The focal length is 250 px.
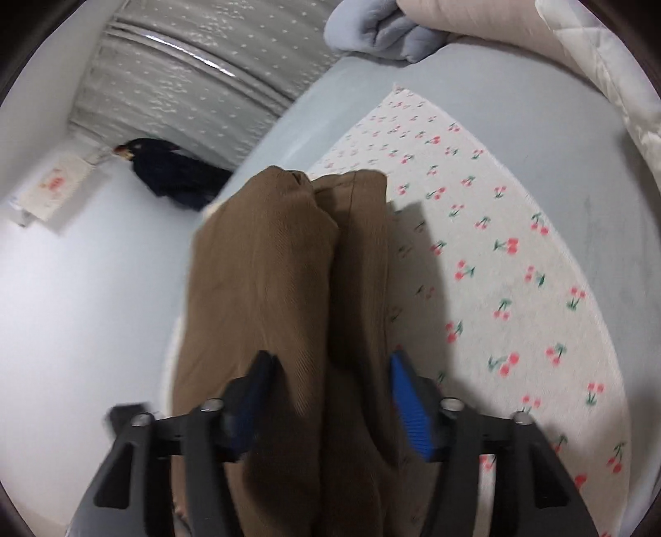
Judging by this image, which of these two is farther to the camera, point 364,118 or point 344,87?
point 344,87

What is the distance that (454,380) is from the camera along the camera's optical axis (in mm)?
122

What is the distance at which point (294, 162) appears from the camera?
41.1 cm

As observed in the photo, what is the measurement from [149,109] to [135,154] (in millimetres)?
449

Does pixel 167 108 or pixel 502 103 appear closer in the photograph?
pixel 502 103

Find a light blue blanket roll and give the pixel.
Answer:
(380, 29)

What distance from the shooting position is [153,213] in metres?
1.757

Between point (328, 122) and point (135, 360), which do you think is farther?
point (135, 360)

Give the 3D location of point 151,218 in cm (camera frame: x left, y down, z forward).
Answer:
(154.3, -60.6, 172.6)

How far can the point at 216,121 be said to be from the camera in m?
1.698

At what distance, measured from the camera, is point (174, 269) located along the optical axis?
174.9cm

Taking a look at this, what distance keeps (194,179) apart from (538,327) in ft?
7.836

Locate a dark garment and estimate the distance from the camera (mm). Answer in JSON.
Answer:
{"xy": [173, 171], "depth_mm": 1712}

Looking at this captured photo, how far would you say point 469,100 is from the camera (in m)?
0.158

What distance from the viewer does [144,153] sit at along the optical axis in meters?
1.583

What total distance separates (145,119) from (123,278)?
1.522 metres

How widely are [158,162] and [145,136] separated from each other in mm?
443

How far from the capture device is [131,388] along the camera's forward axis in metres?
1.108

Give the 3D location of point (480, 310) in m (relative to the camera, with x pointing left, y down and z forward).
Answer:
(-0.082, 0.012, 0.124)
